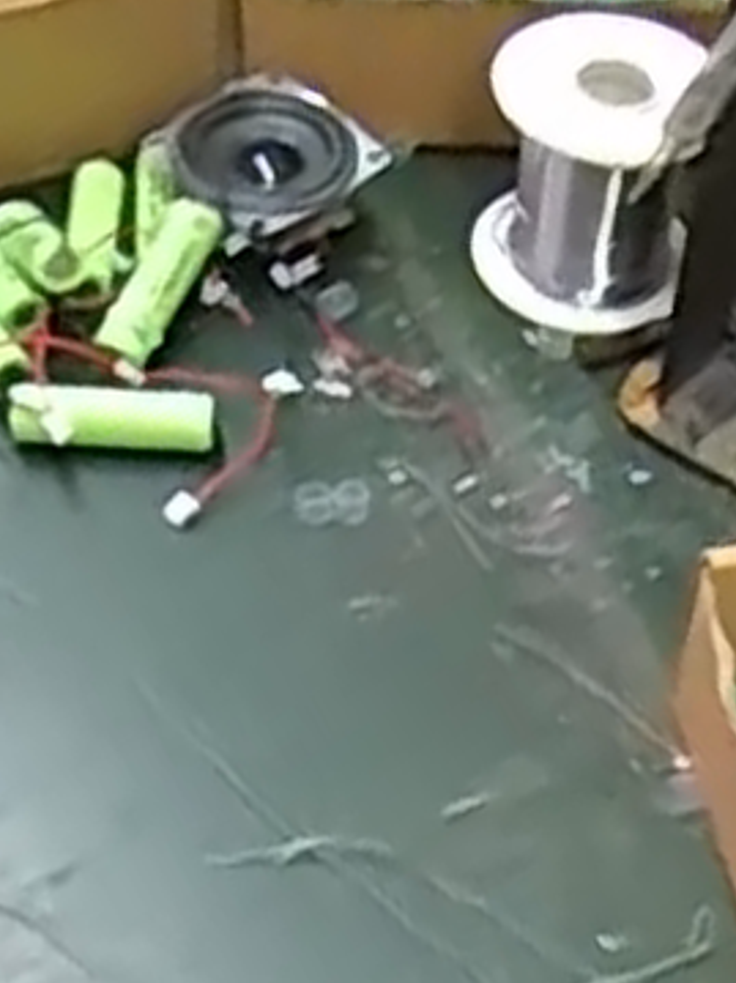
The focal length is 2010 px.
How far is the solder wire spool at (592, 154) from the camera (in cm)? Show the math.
Edges: (611, 12), (571, 340)
True size ≈ 9.3 cm
Size in pixels = sqrt((611 - 571)^2 + (340 - 12)^2) = 330 px
Distance = focal length * true size / size in pixels = 2010 * 9.3 / 330 = 56.6 cm
